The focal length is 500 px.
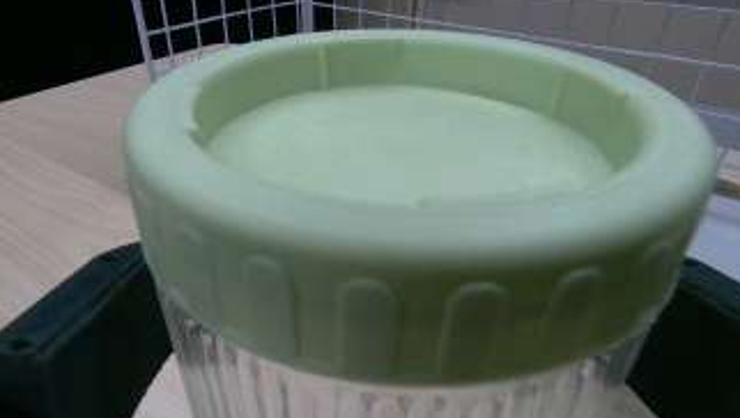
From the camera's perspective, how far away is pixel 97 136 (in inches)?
15.18

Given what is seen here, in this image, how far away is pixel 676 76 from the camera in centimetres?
136.4

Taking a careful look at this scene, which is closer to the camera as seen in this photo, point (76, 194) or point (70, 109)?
point (76, 194)

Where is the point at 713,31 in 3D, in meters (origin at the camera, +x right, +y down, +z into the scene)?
(0.839, -0.435, 1.287)

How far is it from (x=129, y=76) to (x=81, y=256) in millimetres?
317

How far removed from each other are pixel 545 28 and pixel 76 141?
1.426 metres

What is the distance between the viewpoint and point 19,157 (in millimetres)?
354

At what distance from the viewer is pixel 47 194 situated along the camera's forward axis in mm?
310

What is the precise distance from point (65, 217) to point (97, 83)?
10.23 inches

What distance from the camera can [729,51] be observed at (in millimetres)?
1271

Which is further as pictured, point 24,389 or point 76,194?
point 76,194

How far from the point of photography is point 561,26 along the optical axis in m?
1.469

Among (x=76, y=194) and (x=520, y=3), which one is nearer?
(x=76, y=194)

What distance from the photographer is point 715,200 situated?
293mm

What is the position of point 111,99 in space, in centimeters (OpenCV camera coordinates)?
(-24.3, -10.2, 45.7)

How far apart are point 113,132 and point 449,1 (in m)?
1.446

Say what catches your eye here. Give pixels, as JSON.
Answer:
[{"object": "pale green lid", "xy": [405, 159]}]

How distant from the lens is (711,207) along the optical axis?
11.34 inches
